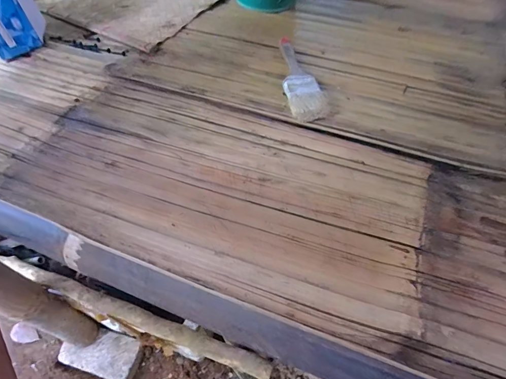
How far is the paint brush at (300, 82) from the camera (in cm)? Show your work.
Opposite edges: (283, 37), (314, 120)
Real span parallel to the image plane ≈ 12.5 cm
Span in the image = √((314 - 283)² + (120 - 37)²) = 89 px
Focal length ≈ 330 px
Depth = focal length · real span / span in the image = 330 · 12.5 / 89 = 46.3 cm
